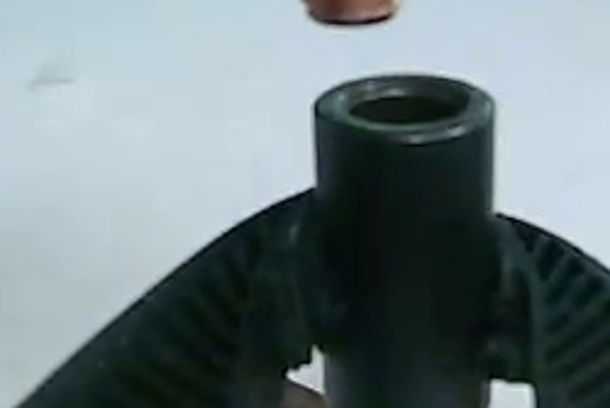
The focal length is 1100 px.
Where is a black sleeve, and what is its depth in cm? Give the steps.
Position in the image: (403, 247)
Opposite edges: (323, 260), (498, 260)
Size in the image = 498 − 323 = 175 px
Real size ≈ 2.0 cm
Distance from the camera = focal length × real size ÷ size in the image = 1100 × 2.0 ÷ 175 = 12.6 cm
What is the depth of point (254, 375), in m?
0.103
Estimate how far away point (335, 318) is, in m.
0.123
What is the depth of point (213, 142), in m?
0.355
